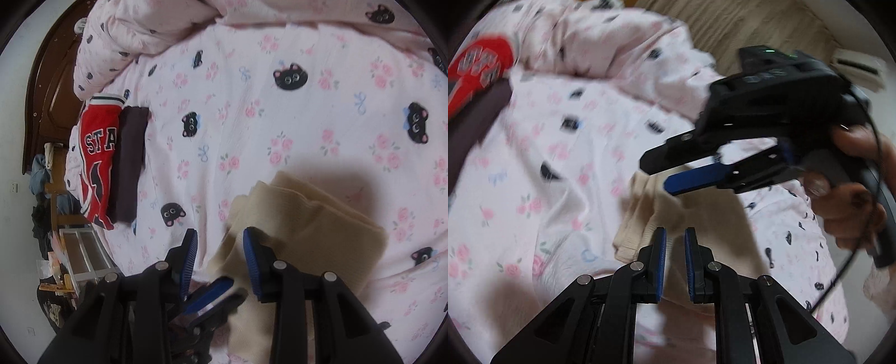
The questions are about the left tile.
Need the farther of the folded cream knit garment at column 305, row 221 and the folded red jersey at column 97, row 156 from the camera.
the folded red jersey
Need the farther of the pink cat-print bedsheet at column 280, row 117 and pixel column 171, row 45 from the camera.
pixel column 171, row 45
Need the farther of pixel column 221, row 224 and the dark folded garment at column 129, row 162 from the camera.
the dark folded garment at column 129, row 162
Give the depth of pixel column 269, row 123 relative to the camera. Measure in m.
0.146 m
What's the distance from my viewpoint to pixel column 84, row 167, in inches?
10.0 in
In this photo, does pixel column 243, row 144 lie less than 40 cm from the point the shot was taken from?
yes
